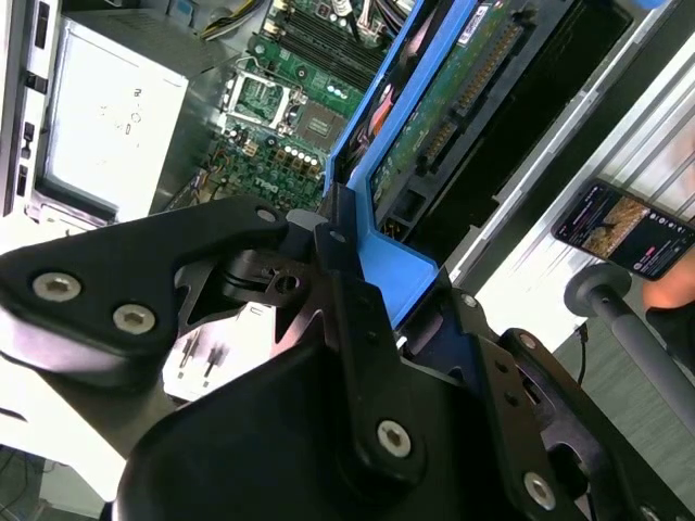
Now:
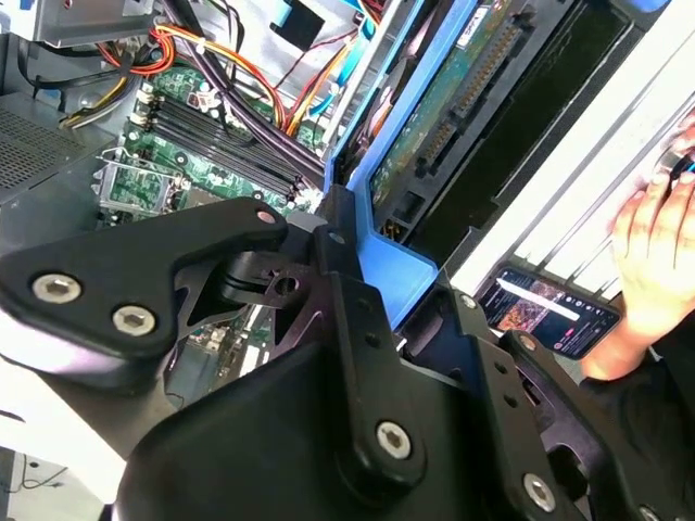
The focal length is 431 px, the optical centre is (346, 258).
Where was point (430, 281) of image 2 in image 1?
moved
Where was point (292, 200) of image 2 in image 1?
hidden
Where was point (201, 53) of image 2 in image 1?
out of view
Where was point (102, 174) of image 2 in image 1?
[233, 84]
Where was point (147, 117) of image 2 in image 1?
[278, 27]
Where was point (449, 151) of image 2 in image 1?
moved
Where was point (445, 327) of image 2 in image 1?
on the gripper
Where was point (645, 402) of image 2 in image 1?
out of view
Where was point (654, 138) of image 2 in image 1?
out of view
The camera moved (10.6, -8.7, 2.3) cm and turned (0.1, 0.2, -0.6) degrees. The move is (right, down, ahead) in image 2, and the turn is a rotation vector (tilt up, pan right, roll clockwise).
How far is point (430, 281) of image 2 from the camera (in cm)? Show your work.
In image 1: it moved, so can't triangulate
Estimated depth ≈ 12.8 cm
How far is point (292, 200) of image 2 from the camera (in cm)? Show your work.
In image 1: hidden, so can't triangulate
Estimated depth ≈ 40.0 cm
